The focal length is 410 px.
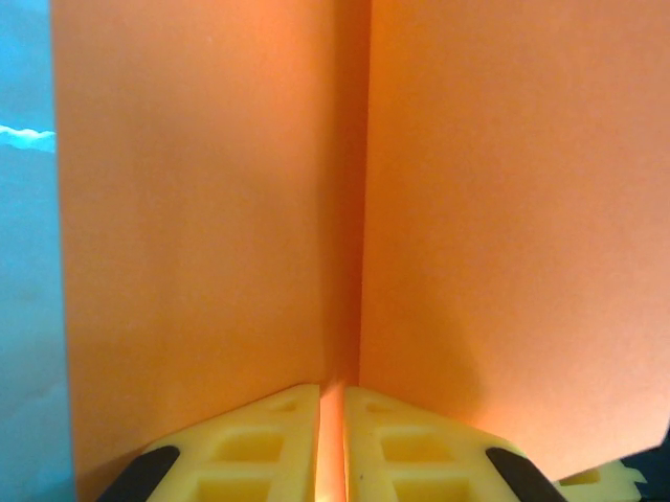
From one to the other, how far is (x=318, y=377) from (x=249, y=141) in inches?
2.01

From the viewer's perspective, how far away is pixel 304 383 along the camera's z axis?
0.086m

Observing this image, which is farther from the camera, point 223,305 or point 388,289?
point 388,289

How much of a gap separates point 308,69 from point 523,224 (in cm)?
4.9

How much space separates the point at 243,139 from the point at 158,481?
0.165ft

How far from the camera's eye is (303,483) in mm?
56

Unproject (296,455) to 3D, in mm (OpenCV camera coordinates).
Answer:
(-5, 30, 62)

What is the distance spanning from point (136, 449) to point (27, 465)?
0.045 ft

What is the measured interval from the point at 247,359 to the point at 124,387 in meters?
0.021

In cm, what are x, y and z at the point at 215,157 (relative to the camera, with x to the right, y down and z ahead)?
(-1.7, -1.4, 6.1)

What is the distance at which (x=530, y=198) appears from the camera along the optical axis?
0.076 m

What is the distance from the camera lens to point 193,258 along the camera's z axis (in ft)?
0.202

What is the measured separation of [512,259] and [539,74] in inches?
1.31

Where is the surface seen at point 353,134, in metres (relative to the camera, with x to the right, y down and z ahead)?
(0.005, -0.024, 0.081)

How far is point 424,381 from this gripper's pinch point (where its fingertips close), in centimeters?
2.3

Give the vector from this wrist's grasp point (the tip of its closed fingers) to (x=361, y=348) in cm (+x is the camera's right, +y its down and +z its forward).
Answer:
(0.7, -1.3, 0.1)

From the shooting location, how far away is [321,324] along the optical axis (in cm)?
8.6

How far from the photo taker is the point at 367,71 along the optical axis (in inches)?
3.10

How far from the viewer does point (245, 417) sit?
74 mm

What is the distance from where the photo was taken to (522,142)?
7.3cm

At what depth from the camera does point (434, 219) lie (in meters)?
0.080

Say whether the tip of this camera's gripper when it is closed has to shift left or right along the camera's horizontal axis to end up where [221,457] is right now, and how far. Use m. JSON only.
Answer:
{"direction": "left", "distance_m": 0.018}

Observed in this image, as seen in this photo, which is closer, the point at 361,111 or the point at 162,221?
the point at 162,221
